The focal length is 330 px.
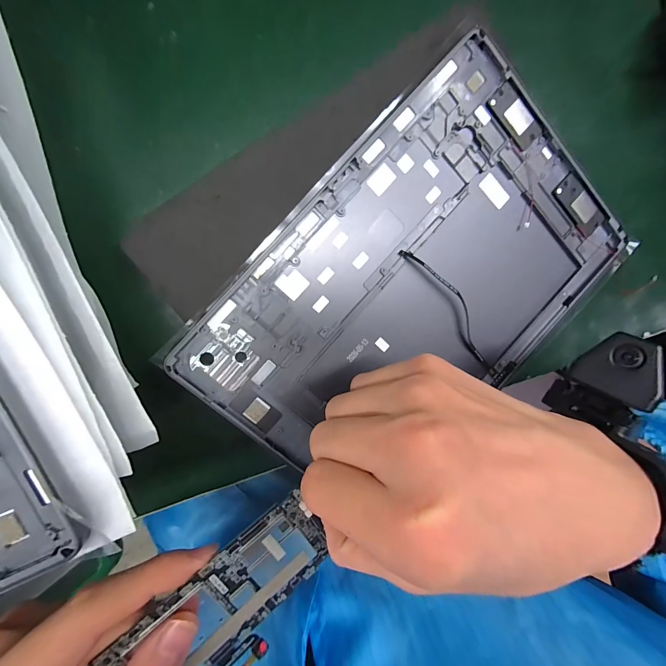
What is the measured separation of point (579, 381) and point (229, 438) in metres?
0.203

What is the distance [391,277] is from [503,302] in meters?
0.083

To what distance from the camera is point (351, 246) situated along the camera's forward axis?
0.618 feet

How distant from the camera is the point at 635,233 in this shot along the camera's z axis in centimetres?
25.2

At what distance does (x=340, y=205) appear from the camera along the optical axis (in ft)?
0.598

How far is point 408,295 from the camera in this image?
198 millimetres

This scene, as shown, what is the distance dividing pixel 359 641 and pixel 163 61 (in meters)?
0.335

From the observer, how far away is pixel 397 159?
0.611 ft

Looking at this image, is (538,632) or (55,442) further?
(538,632)

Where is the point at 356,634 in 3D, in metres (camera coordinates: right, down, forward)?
(0.013, 0.166, 0.181)

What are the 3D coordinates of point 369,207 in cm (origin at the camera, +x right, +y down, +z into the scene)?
(2.1, -7.3, 18.7)

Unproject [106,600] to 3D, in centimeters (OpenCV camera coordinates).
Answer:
(-8.8, 10.4, 12.7)

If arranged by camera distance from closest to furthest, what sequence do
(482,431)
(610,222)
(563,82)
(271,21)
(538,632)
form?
(482,431), (538,632), (271,21), (610,222), (563,82)

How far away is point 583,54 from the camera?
0.748 feet

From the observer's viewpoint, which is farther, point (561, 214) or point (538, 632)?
point (561, 214)

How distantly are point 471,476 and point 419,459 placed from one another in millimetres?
17

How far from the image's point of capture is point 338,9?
0.639ft

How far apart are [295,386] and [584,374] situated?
146 millimetres

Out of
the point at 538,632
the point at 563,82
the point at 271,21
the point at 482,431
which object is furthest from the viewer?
the point at 563,82

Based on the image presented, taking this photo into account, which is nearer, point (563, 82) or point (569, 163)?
point (569, 163)

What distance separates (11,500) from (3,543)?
15mm

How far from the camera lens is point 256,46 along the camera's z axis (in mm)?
189

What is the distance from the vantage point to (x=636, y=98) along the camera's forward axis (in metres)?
0.237
